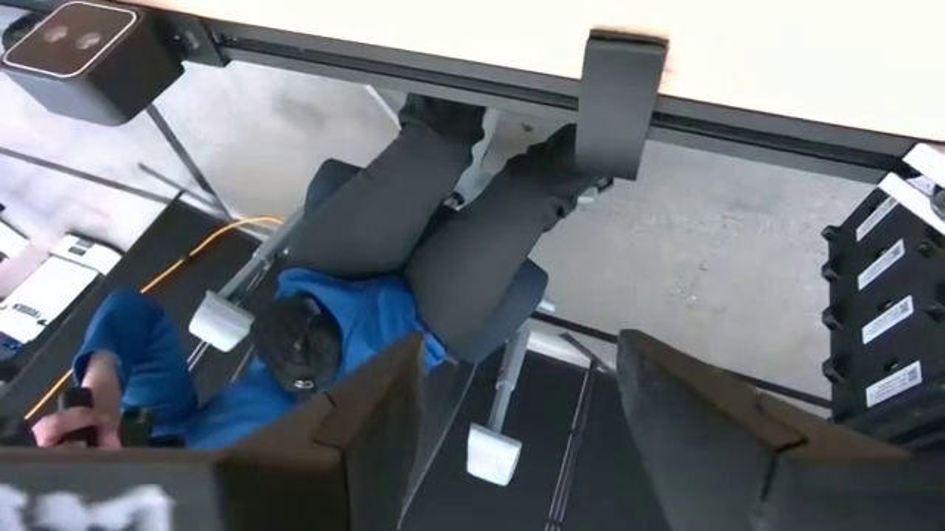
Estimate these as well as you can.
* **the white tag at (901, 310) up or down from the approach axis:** down
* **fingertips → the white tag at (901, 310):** 0.24 m
